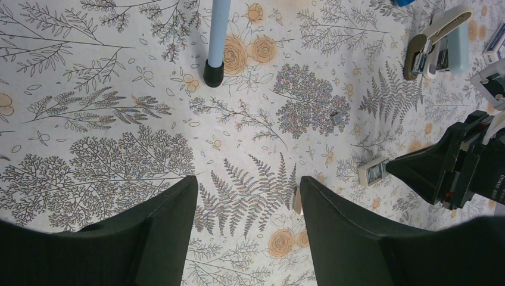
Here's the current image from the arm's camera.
Query: In which lateral direction, left or right, does the stapler located at (428, 58) sit relative to the gripper?
Result: Right
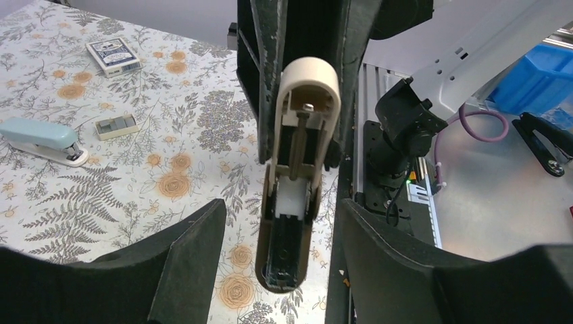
Query: In which lateral direction, left or right, does the stapler located at (44, 138) sit relative to the gripper?
Result: Left
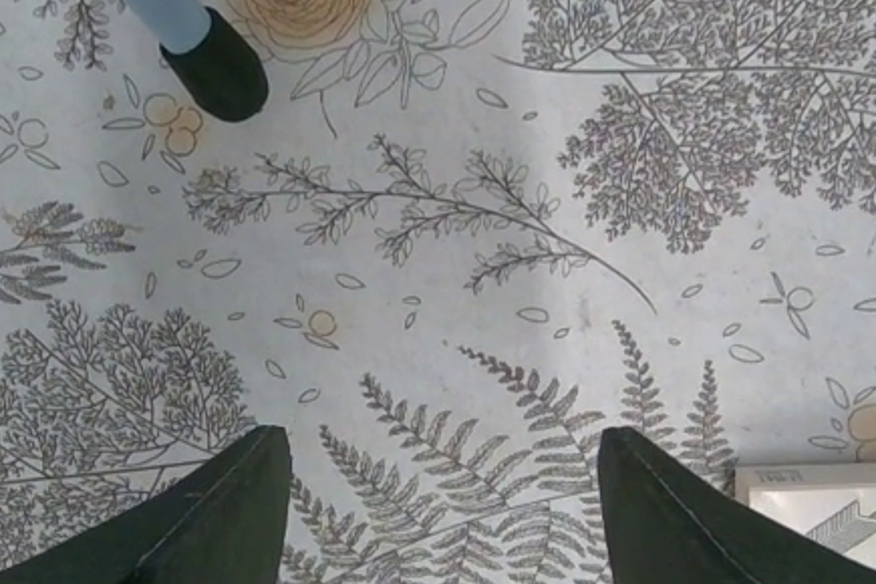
Query: In which lateral direction, left or right, does the printed white box located at (868, 508) sit relative to the gripper?
Result: Right
